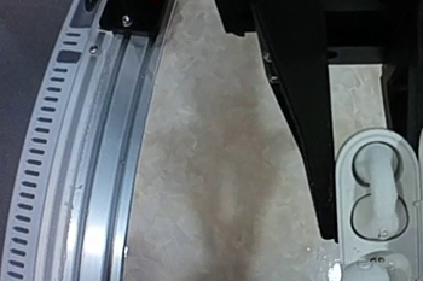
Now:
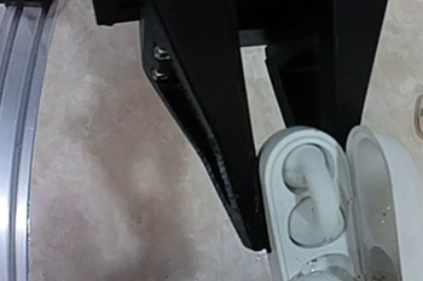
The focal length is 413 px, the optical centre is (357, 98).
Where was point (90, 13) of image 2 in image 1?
[196, 44]
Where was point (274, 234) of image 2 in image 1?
moved
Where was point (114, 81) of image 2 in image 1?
[219, 108]
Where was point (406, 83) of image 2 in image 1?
out of view
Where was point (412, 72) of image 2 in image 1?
out of view
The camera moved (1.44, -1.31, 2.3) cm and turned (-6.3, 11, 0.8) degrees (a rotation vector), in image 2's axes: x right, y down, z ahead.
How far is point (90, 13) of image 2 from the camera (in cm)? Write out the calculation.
In image 1: (196, 44)
Lens distortion: too large to triangulate
Depth by eye ≈ 33.2 cm
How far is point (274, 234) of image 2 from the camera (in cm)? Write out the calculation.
In image 1: it moved, so can't triangulate
Depth by eye ≈ 10.0 cm
